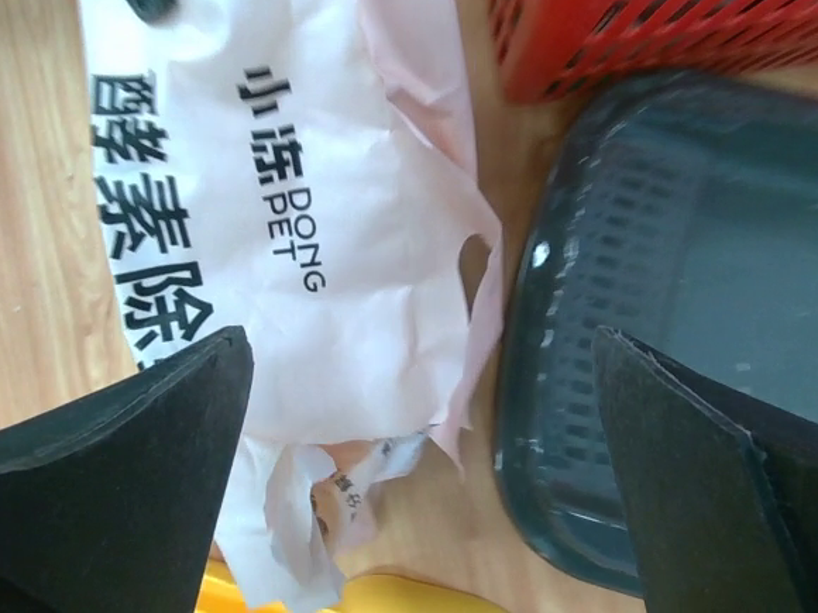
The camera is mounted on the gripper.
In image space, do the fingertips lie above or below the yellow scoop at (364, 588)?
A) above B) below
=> A
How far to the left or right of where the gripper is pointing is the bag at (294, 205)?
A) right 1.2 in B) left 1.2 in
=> B
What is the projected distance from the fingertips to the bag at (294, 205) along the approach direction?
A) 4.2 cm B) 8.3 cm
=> A
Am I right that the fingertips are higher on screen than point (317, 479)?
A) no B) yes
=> B
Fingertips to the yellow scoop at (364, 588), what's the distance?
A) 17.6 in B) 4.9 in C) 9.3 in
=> C
